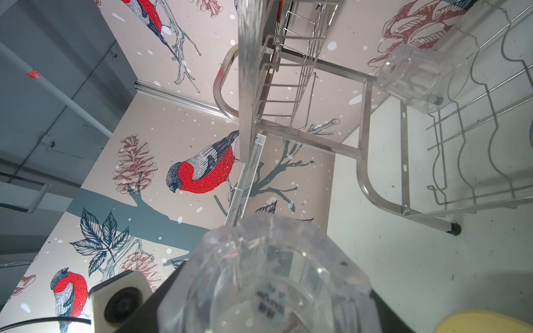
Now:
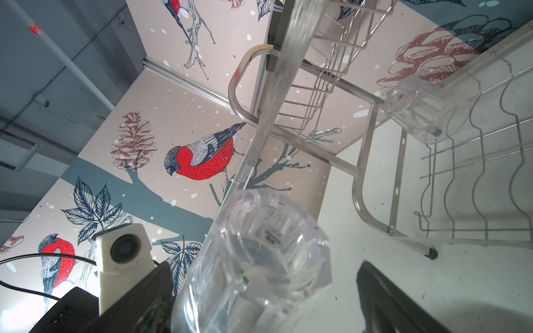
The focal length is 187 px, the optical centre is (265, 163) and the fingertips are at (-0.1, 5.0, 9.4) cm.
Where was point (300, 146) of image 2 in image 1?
[296, 136]
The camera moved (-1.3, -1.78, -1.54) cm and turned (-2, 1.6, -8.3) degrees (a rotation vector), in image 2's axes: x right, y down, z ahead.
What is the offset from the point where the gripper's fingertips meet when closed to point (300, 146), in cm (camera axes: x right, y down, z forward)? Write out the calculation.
Match in image 1: (296, 136)
Lens distortion: small
With the camera's turn undone = (296, 136) rotated by (2, -1.6, 8.3) degrees = (295, 134)
Shift in y = 134 − 146 = -12 px
Pixels from centre = 134 − 163 = -29 px
Depth = (focal length × move down − pixels from centre × move ahead) / shift = (187 × (-1.78) − (-29) × (-1.54)) / (-12) = (-332.86 − 44.66) / (-12) = -377.52 / (-12) = 31.5 cm
Right of the camera ≈ 5.9 cm
Down from the camera ≈ -2.7 cm
From the fingertips = (right, down, depth) − fingertips = (5.9, -2.7, 31.5) − (-0.1, 5.0, 9.4) = (6.0, -7.7, 22.1) cm
Between the fingers? no
